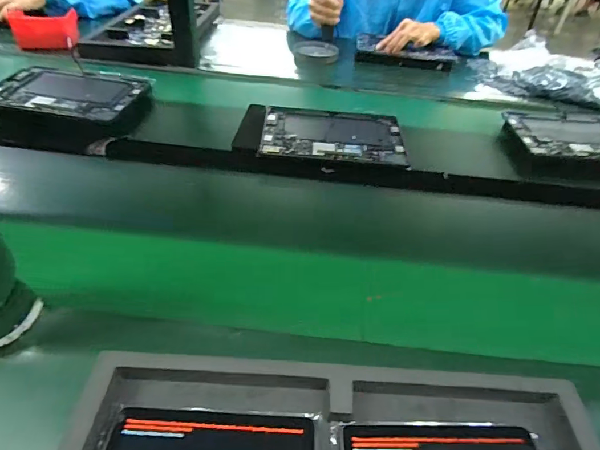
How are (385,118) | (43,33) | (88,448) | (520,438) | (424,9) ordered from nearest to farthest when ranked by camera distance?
1. (88,448)
2. (520,438)
3. (385,118)
4. (43,33)
5. (424,9)

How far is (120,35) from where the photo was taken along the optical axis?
93.4 centimetres

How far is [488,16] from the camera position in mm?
1014

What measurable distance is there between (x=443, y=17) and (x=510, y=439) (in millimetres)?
994

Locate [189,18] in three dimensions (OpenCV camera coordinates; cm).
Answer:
(-22.2, -41.6, 81.1)

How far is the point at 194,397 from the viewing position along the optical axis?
0.346 metres

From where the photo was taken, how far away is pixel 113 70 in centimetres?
77.3

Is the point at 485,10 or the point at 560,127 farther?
the point at 485,10

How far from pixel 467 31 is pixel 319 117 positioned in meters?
0.556

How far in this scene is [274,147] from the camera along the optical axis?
666mm

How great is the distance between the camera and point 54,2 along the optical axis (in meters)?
0.987

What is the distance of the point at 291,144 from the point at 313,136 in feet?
0.157

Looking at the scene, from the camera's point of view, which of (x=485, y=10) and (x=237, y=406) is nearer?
(x=237, y=406)

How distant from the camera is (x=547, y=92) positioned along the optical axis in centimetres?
86.8

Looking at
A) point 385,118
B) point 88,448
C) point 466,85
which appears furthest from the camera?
point 466,85

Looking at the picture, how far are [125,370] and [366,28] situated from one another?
1078 mm

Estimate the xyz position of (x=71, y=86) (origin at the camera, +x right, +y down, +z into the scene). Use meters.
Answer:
(-0.417, -0.251, 0.730)

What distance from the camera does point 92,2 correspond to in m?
1.035

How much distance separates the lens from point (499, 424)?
0.345 m

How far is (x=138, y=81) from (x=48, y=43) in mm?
269

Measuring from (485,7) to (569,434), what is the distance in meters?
1.031

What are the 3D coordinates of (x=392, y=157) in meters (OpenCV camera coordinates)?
(0.157, -0.113, 0.665)

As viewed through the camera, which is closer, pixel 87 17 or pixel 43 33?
pixel 43 33
